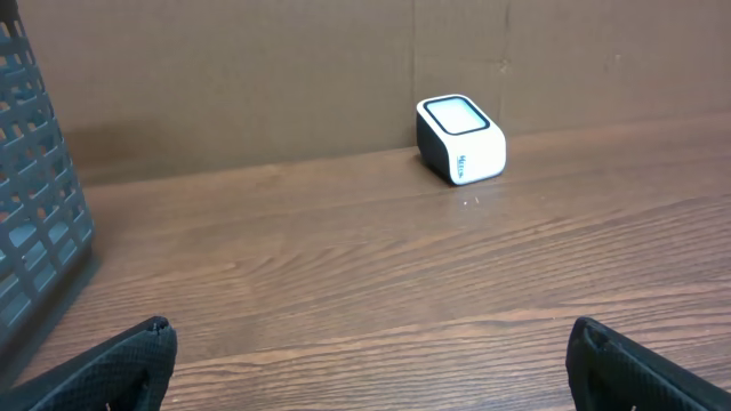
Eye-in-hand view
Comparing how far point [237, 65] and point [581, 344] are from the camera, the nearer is point [581, 344].
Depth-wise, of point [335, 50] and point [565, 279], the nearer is point [565, 279].
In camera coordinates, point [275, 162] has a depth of 617 mm.
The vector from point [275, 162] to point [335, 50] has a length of 202 mm.
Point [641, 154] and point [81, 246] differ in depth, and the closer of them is point [81, 246].
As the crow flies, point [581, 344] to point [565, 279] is 287 mm.
